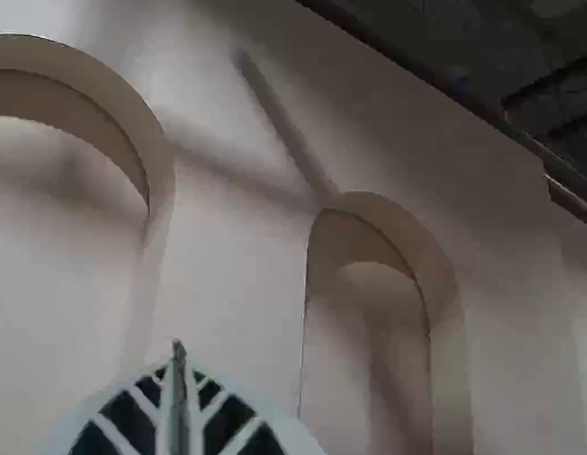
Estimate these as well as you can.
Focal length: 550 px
As seen in the photo, which lies farther from the camera: the spot at 241,52 or the spot at 496,188? I think the spot at 496,188.
How far into the scene is the spot at 420,255, counting from the camera in cm? I'd say 240cm.
What depth does the camera see the spot at 572,386 at in cm? Roughly 261cm from the viewpoint.
What distance separates the spot at 38,81 from the camera in cm? Close to 165cm.
How far does the camera sit from the spot at 142,70 in cm? 170cm.
What distance separates the spot at 269,166 from the camera in cm? 190cm.
